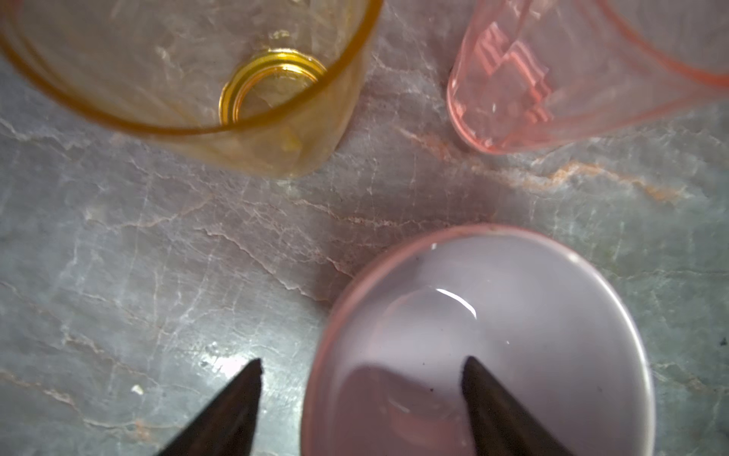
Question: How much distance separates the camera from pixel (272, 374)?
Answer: 136 mm.

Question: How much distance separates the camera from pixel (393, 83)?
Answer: 145 mm.

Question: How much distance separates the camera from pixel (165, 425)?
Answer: 132 mm.

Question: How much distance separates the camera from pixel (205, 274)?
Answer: 135 mm.

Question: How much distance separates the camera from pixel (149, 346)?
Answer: 133 mm.

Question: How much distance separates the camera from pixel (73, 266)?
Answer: 131 mm.

